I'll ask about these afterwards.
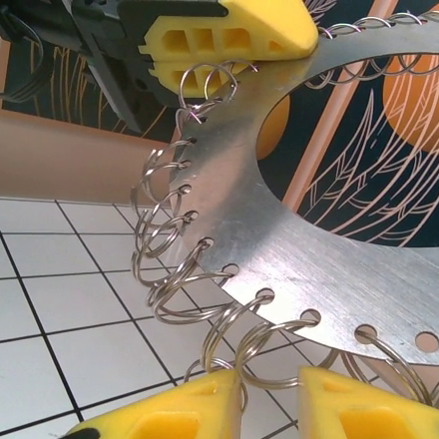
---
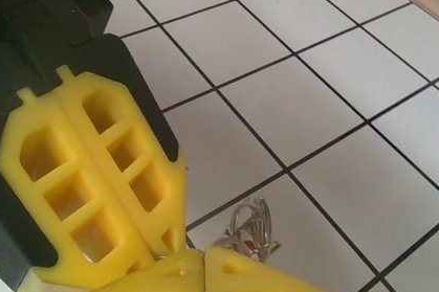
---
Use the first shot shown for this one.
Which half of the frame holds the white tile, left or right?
Left.
